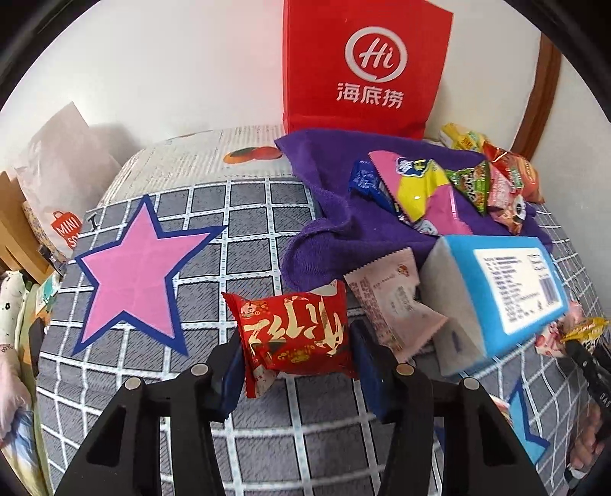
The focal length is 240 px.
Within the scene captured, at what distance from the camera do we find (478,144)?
30.7cm

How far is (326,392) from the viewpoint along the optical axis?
13.2cm

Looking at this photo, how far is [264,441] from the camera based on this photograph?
0.111m

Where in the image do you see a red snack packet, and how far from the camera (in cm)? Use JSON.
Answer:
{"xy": [298, 336], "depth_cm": 9.3}

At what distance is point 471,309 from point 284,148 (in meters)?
0.254

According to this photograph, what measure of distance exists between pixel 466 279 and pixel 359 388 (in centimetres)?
9.7

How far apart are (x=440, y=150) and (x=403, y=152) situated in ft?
0.239

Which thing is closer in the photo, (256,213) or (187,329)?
(187,329)

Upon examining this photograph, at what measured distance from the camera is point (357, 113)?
0.893ft

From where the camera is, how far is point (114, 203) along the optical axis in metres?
0.216

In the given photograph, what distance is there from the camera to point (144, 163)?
29.1 cm

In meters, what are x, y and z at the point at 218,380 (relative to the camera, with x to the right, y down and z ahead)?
(-0.028, 0.039, 0.069)

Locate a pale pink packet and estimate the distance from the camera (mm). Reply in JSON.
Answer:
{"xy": [390, 301], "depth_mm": 145}

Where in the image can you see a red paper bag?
[363, 65]

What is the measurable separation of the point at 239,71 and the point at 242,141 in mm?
133

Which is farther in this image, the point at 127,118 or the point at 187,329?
the point at 127,118

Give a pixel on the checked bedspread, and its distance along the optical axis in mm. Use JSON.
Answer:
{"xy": [248, 237], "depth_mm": 202}

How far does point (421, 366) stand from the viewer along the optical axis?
14.0 cm

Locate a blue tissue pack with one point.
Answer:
(504, 298)

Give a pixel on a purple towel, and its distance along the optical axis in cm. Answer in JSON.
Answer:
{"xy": [336, 237], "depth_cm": 15.5}

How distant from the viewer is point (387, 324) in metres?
0.142

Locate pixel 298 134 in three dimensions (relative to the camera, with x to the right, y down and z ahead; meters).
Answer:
(-0.004, -0.162, 0.258)

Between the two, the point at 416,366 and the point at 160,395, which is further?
the point at 416,366
